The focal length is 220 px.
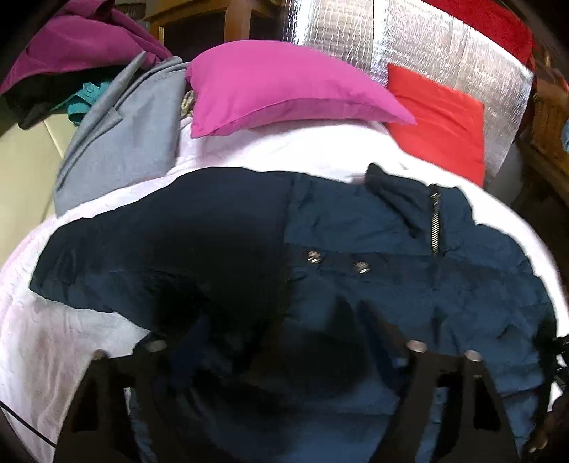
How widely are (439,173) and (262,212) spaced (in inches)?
21.52

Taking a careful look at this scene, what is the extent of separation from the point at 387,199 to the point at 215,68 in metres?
0.354

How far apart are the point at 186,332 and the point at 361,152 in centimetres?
45.3

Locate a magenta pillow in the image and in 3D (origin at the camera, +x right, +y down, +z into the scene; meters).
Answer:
(277, 85), at (-0.011, -0.261, 0.288)

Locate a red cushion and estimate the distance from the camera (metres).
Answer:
[437, 120], 0.522 metres

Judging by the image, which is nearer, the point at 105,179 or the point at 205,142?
the point at 105,179

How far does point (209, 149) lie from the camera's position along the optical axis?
40.1cm

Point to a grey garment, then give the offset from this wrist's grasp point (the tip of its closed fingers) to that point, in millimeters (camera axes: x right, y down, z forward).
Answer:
(120,135), offset (-340, -261, 184)

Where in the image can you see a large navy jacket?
(355, 249)

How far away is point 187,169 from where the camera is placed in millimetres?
355

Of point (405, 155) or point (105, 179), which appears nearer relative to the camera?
point (105, 179)

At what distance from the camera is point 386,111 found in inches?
14.74

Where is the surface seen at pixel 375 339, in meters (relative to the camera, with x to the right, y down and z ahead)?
(0.036, 0.038, 0.076)

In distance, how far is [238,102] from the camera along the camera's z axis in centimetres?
28.3

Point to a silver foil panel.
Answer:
[426,46]

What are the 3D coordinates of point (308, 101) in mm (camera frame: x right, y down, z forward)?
(42, -253, 325)

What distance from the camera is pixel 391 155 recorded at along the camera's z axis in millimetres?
458

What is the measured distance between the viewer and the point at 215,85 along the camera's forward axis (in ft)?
0.878

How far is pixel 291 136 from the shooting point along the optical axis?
0.397 m

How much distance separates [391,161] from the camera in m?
0.439

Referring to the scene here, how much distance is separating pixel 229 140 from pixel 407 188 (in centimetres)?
34.4

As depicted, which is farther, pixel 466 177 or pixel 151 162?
pixel 466 177

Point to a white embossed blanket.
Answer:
(53, 342)
